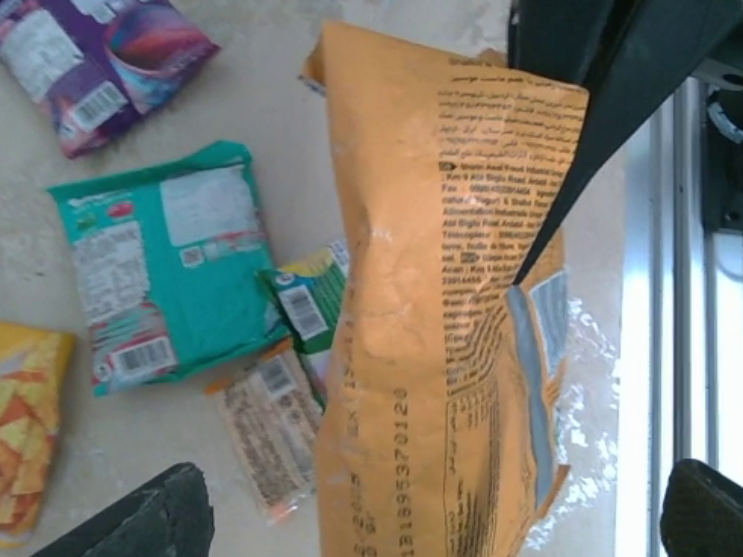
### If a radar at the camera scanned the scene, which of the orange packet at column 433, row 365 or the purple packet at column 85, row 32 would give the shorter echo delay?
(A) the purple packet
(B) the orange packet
(B) the orange packet

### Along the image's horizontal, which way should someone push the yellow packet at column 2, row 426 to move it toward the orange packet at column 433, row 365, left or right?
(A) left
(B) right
(B) right

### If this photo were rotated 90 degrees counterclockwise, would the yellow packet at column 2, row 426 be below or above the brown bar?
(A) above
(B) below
(B) below

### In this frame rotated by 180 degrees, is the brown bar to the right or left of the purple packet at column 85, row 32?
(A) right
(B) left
(B) left

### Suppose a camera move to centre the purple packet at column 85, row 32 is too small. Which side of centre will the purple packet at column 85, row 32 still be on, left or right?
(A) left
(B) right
(A) left

